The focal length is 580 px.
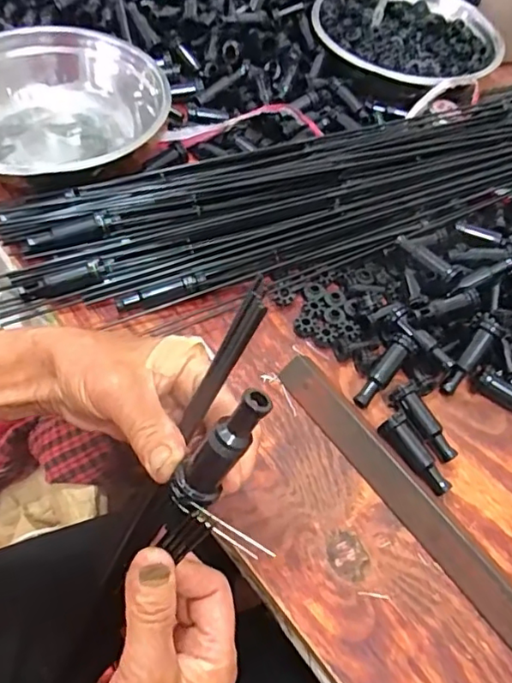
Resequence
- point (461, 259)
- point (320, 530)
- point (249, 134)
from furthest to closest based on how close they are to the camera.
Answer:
point (249, 134), point (461, 259), point (320, 530)

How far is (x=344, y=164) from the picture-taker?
0.555m

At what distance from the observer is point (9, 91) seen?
2.127 ft

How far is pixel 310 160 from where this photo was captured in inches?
21.74

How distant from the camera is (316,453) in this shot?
426 millimetres

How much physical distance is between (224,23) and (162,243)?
350 mm

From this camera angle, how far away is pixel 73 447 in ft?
2.252

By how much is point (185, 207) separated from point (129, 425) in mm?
279

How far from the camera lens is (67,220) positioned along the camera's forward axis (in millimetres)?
499

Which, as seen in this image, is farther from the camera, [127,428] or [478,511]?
[478,511]

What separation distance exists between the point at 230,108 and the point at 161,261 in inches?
10.37

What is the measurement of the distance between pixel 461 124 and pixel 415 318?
0.896ft

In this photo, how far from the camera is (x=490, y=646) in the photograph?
1.163 feet

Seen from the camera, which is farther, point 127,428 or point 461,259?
point 461,259

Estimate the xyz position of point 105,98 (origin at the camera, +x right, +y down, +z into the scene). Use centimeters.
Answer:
(-16.0, -25.8, 63.4)

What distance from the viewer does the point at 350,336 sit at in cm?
48.5

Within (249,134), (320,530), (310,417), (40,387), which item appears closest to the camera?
(40,387)

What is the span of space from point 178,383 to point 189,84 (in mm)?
480

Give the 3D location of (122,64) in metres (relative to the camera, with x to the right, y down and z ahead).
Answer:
(-0.138, -0.285, 0.614)

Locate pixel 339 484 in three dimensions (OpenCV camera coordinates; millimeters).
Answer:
(61, 105, 412)

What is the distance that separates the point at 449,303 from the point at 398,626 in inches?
9.86

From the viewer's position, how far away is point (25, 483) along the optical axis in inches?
33.79

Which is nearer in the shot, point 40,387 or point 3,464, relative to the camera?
point 40,387
